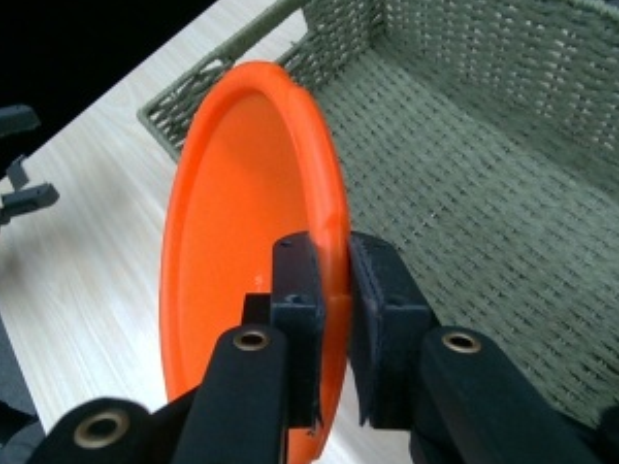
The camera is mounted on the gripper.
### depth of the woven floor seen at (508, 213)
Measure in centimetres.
Seen from the camera, the woven floor seen at (508, 213) lies at a depth of 36.3 centimetres.

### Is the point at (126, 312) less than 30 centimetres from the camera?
Nope.

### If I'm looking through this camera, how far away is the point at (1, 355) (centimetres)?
The camera sees the point at (1, 355) at a depth of 127.0 centimetres.

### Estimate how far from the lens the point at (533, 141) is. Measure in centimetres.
The camera is separated from the point at (533, 141) by 38.1 centimetres.

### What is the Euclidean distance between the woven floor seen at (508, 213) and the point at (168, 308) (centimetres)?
distance from the woven floor seen at (508, 213) to the point at (168, 308) is roughly 27.0 centimetres

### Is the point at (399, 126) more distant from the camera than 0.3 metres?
Yep.

